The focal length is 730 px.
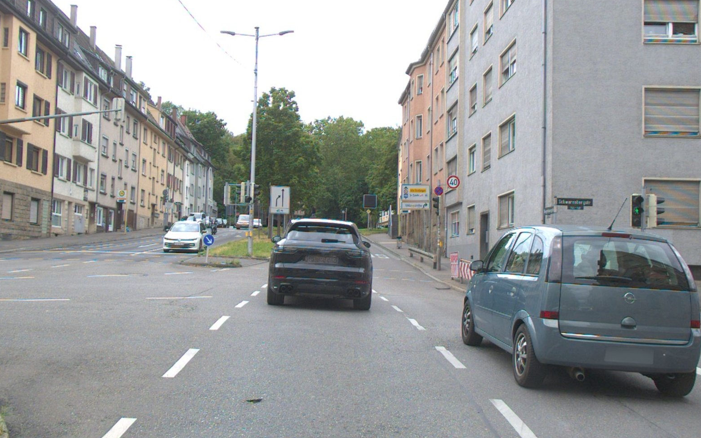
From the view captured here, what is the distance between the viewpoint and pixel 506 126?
28.6 meters

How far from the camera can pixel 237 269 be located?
85.3 ft

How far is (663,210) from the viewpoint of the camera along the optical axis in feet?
73.8

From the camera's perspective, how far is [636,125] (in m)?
22.5

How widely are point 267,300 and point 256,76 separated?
1976cm

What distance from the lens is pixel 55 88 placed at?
47.8 metres

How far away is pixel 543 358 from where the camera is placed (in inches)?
267

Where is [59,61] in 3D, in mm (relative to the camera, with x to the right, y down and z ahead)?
(-19545, -10079, 48278)

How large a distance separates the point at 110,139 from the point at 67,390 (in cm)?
5770

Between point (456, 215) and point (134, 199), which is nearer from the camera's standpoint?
point (456, 215)

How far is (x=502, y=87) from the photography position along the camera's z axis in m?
29.0

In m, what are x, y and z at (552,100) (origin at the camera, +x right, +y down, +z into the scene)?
(6.25, -3.51, 22.71)

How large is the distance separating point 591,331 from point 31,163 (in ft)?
143

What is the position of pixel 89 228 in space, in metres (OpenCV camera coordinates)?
(-20.11, 0.72, 55.70)

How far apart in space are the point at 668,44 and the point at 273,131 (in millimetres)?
28333

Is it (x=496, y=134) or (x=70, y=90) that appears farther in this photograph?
(x=70, y=90)

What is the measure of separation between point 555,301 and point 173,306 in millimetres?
7641

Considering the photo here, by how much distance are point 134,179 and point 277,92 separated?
25.7 metres

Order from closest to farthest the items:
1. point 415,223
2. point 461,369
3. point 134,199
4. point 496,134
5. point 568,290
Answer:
point 568,290, point 461,369, point 496,134, point 415,223, point 134,199

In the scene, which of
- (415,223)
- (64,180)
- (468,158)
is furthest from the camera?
(415,223)

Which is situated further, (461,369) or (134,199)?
(134,199)

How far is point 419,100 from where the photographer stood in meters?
51.1

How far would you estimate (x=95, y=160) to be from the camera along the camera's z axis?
55145 millimetres
